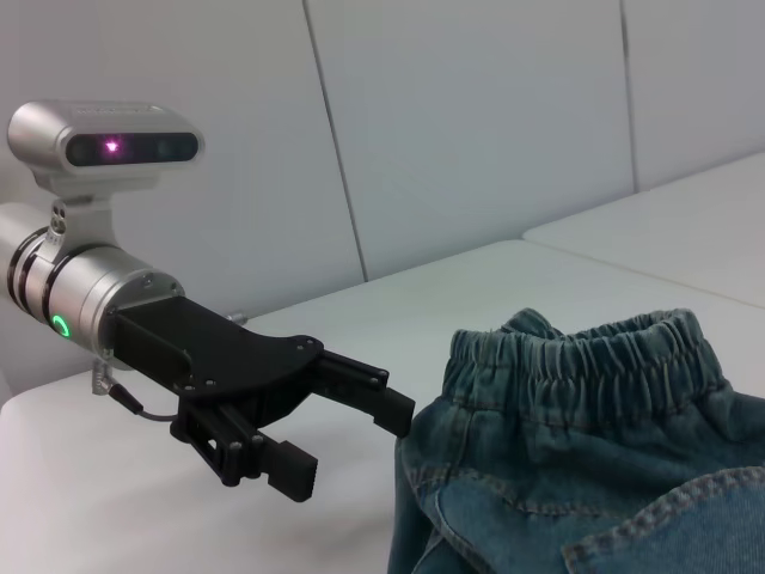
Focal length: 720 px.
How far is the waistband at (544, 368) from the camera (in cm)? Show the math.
Actual size ≈ 13.4 cm
Opposite edges: (447, 368), (720, 368)
Apparent size = 720 - 447 = 273 px
Distance = focal length * actual size / apparent size = 720 * 13.4 / 273 = 35.3 cm
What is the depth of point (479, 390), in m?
0.373
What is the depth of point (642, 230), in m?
0.805
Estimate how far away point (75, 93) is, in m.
0.690
